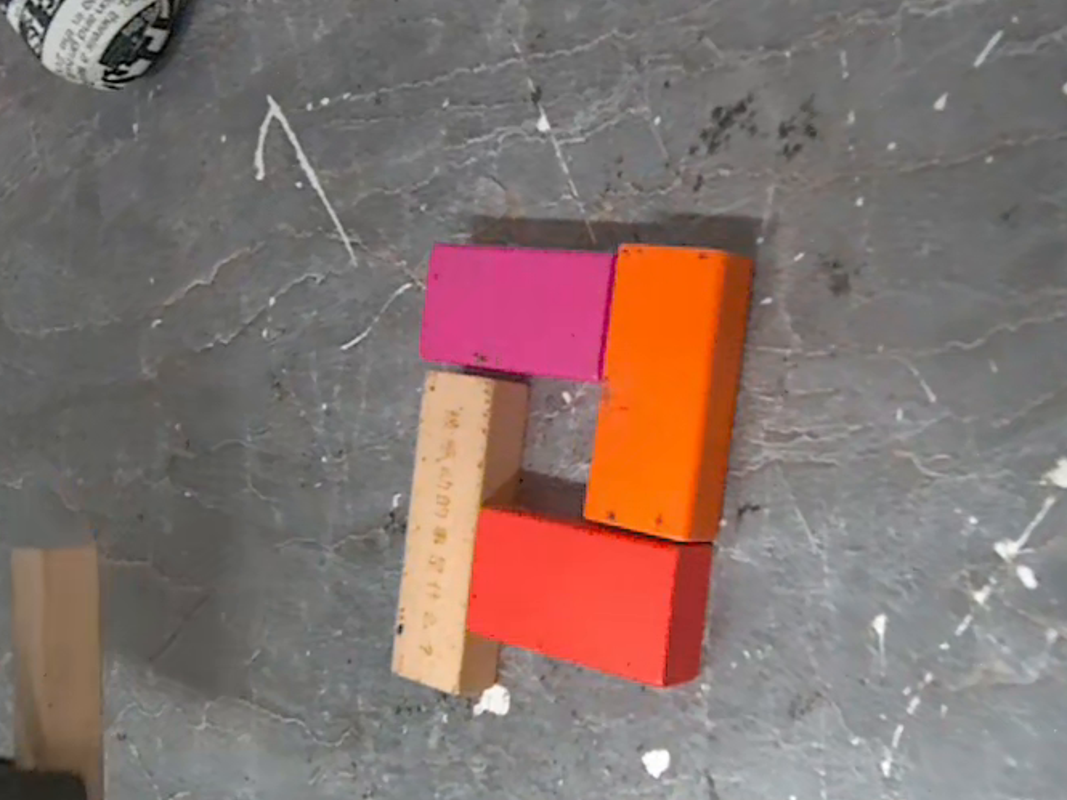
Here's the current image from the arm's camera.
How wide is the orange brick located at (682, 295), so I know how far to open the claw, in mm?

30 millimeters.

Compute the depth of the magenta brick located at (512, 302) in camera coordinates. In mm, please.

265 millimeters.

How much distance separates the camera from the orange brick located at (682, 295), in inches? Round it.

9 inches.

